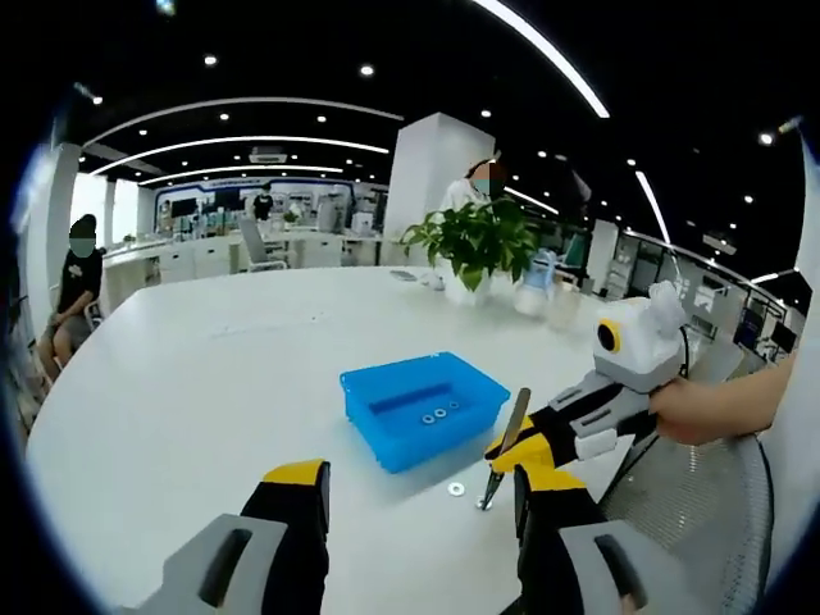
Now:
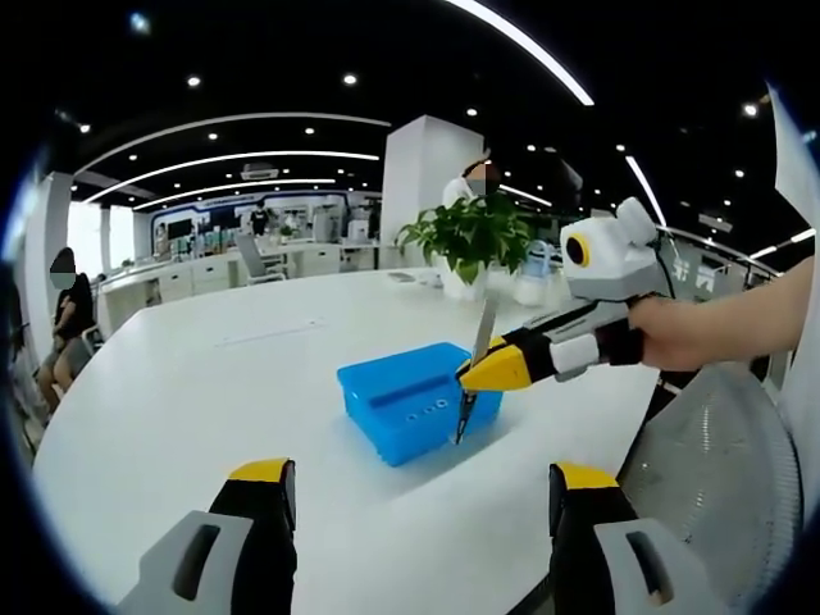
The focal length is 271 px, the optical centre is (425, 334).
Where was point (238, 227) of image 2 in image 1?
[242, 210]
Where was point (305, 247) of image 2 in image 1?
[308, 236]
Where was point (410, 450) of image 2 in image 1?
[408, 458]
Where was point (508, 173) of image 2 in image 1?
[516, 177]
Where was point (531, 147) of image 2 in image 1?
[541, 154]
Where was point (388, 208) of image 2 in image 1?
[393, 202]
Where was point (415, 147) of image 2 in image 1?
[426, 144]
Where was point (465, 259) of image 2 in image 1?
[470, 265]
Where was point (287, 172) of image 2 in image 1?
[295, 158]
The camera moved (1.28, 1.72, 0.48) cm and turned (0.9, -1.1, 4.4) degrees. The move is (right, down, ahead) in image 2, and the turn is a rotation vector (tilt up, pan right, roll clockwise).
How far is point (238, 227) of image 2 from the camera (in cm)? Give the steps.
Same point in image 1: (242, 210)
Lens distortion: too large to triangulate
Depth by eye ≈ 397.7 cm
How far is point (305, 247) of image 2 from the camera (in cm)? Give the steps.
Same point in image 1: (308, 236)
Lens distortion: too large to triangulate
Depth by eye ≈ 239.2 cm
